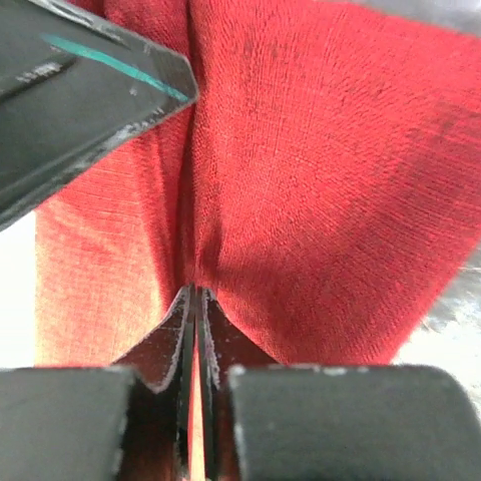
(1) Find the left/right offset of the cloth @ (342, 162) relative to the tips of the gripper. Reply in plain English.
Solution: The sideways correction needed to align the end effector with the cloth @ (342, 162) is 1.7 inches to the right.
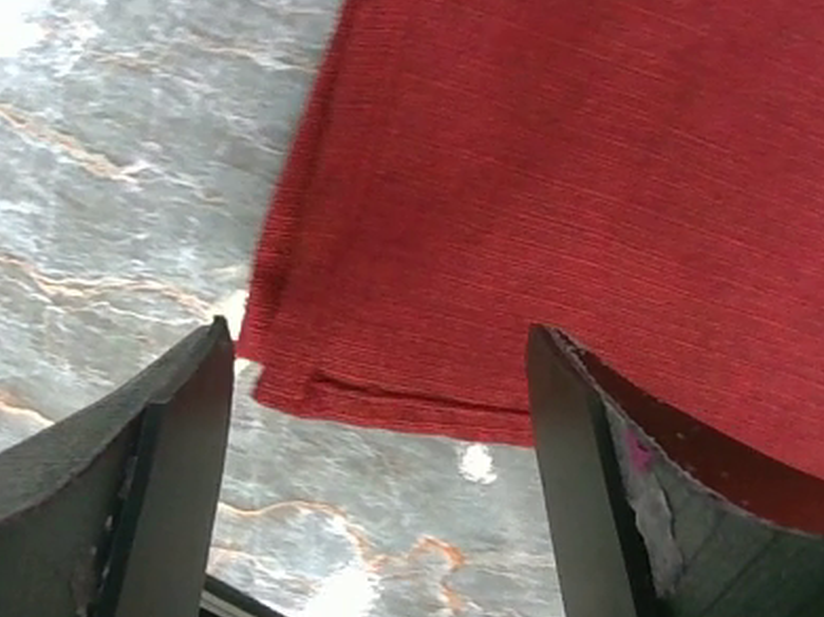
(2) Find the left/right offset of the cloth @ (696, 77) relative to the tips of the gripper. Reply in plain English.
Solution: The sideways correction needed to align the end effector with the cloth @ (696, 77) is 2.5 inches to the right.
